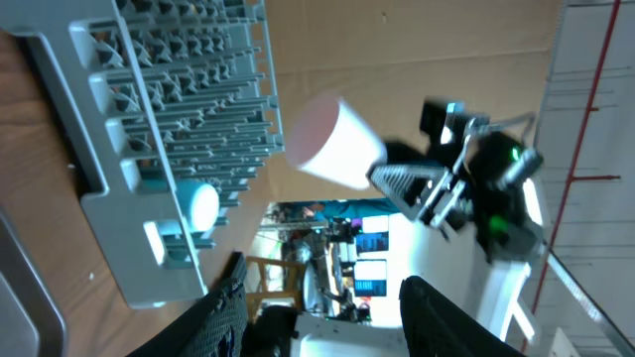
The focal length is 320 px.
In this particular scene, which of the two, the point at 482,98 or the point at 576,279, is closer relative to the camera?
the point at 482,98

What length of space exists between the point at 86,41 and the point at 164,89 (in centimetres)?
19.2

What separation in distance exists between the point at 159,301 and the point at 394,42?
0.76 m

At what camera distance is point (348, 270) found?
9.387 ft

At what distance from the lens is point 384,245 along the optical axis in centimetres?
278.4

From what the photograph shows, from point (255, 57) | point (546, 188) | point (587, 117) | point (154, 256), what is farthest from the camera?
point (546, 188)

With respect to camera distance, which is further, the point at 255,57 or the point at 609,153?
the point at 609,153

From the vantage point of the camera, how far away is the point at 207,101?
17.72 inches

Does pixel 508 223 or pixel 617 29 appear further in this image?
pixel 617 29

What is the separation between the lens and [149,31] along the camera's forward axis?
42.6cm

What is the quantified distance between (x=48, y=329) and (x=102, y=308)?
69 millimetres

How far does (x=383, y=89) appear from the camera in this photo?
86.9cm

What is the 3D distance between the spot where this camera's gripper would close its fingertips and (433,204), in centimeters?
26.8

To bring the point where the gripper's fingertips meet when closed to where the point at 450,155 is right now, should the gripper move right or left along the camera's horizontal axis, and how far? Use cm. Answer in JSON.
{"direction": "right", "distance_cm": 14.5}

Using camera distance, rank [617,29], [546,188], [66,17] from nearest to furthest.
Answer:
[66,17] → [617,29] → [546,188]

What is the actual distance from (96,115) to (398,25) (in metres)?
0.72

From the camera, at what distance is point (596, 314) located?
10.494 ft

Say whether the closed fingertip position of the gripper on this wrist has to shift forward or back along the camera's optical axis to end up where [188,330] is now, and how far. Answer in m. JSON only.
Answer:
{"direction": "back", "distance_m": 0.034}

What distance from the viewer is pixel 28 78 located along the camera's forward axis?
0.28 metres

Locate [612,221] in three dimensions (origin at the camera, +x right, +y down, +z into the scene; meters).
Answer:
(2.914, 0.424, 3.171)

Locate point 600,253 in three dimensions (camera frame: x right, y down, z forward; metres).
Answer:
(2.931, 0.776, 3.325)

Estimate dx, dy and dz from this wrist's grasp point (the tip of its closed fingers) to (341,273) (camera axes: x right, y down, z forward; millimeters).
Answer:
(195, 799, 2754)

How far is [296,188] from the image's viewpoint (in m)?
1.03

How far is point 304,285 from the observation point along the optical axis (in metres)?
2.12

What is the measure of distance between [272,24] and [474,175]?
26.05 inches

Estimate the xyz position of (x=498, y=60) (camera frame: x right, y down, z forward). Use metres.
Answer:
(0.453, -0.299, 0.810)

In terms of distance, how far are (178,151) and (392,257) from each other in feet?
8.60
